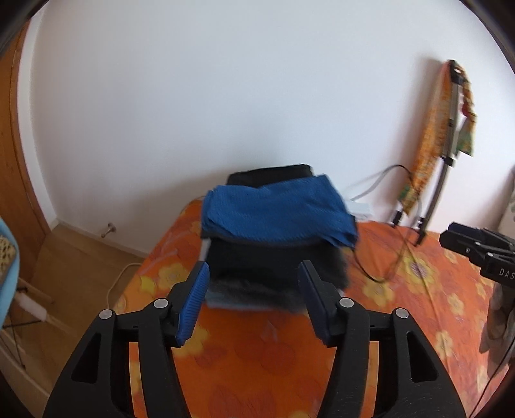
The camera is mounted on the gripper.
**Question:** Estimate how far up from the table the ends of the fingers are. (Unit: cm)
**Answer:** 18.4 centimeters

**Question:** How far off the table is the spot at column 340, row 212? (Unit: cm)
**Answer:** 14.0 centimeters

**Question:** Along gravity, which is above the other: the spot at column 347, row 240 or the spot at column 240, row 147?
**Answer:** the spot at column 240, row 147

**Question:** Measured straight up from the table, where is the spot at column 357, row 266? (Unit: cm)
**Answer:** 0.0 centimeters

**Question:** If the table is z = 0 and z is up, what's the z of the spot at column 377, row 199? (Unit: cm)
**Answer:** 7.2 centimeters

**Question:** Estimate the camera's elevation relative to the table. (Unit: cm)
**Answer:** 28.3 centimeters

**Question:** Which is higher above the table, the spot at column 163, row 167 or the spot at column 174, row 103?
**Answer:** the spot at column 174, row 103

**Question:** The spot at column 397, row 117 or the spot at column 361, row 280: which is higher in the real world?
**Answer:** the spot at column 397, row 117

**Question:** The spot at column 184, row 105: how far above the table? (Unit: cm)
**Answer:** 28.0 centimeters

